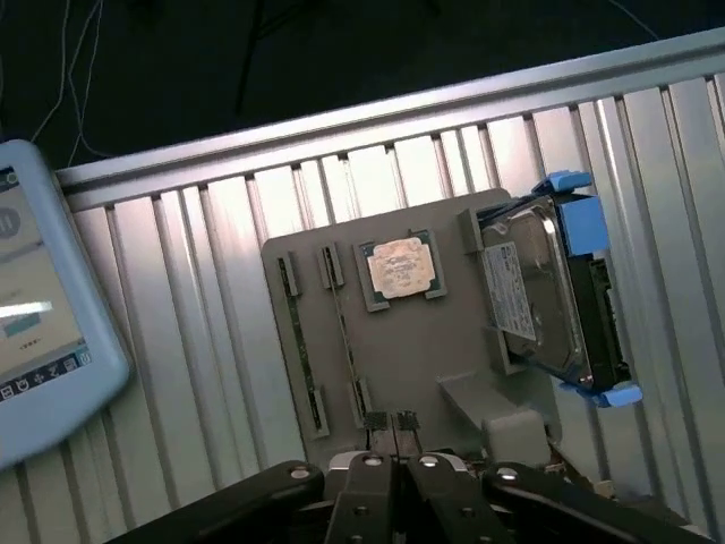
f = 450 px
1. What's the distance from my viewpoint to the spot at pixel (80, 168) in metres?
0.371
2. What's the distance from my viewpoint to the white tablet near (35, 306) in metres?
0.337
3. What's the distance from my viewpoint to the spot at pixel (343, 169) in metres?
0.378
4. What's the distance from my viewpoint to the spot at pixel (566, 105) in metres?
0.377
